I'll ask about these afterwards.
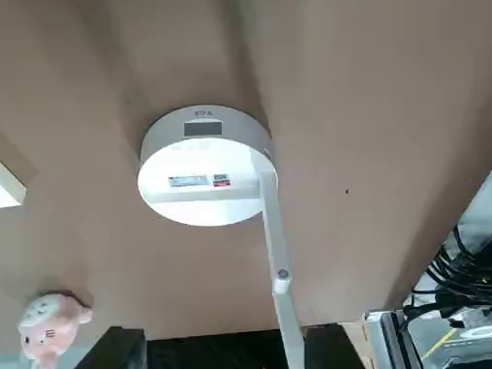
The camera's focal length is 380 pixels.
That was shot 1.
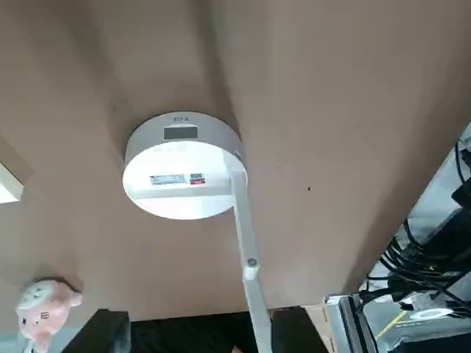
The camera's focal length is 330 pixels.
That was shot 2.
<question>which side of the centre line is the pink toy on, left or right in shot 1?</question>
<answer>left</answer>
